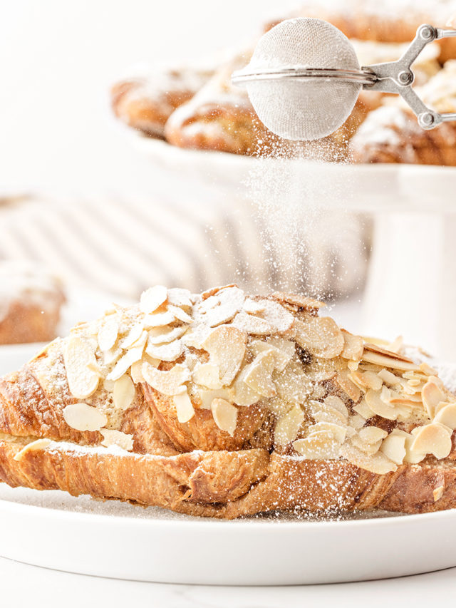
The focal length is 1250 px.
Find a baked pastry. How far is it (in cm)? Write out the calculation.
Location: (155, 96)
Edges: (115, 115), (212, 70)
Size in the image = sqrt((212 - 115)^2 + (115 - 70)^2) = 107 px
Physical size: about 5.5 cm
Depth = focal length * physical size / size in the image = 1250 * 5.5 / 107 = 64.3 cm
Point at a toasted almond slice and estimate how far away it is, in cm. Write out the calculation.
Location: (80, 367)
Edges: (74, 336), (85, 398)
Size in the image = sqrt((85 - 74)^2 + (398 - 336)^2) = 63 px
Physical size: about 2.1 cm
Depth = focal length * physical size / size in the image = 1250 * 2.1 / 63 = 41.7 cm
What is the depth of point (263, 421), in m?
0.405
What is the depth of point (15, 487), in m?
0.411
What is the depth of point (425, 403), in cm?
41.1
